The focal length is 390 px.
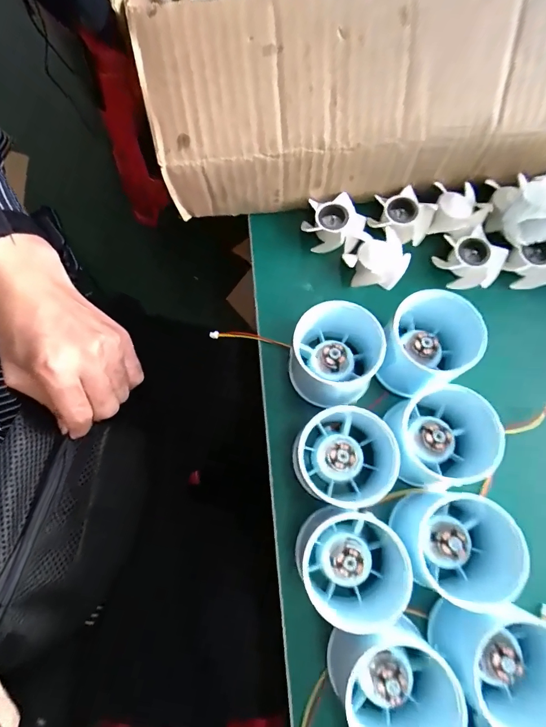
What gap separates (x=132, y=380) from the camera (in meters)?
0.338

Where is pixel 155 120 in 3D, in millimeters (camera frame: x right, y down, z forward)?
(-71, -147, 238)

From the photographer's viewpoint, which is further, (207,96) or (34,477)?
(34,477)

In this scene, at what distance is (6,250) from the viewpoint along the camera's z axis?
0.996 feet

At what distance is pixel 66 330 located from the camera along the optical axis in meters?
0.292

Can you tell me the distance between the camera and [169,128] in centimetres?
23.9

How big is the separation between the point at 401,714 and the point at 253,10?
382 millimetres

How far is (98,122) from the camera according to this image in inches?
45.76

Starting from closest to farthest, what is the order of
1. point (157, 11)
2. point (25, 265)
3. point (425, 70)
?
1. point (157, 11)
2. point (425, 70)
3. point (25, 265)

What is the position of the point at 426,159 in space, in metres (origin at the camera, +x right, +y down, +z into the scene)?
(0.104, -0.139, 0.268)

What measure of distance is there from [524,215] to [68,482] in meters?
0.395

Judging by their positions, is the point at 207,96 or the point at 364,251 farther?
the point at 364,251

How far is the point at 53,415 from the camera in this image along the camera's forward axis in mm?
324

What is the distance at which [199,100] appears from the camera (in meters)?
0.236

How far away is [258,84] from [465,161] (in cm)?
15.0

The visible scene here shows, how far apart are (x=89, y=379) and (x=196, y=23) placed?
23.6 centimetres

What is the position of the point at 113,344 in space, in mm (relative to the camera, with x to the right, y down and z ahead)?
(-127, -15, 314)

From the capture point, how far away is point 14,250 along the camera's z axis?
1.010 ft

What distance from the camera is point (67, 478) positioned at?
332 mm

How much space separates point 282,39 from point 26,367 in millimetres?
273

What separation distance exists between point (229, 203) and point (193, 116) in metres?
0.063

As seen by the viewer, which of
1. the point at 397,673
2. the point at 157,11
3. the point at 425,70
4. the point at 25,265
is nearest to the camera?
the point at 397,673
